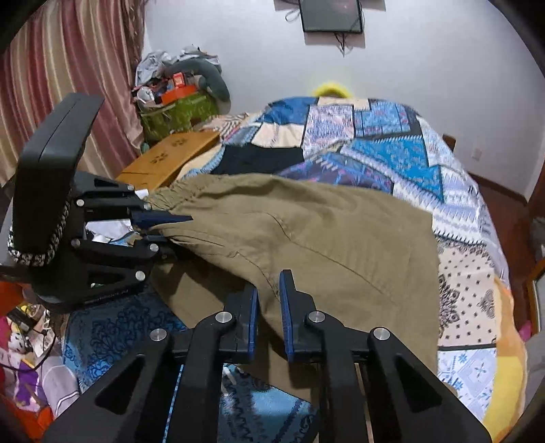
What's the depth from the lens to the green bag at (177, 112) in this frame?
52.1 in.
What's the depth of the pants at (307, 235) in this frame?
7.4 in.
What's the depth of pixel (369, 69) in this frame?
39.4 in.
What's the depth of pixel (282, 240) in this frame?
7.0 in.
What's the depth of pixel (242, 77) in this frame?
54.6 in.
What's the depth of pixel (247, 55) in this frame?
48.3 in.
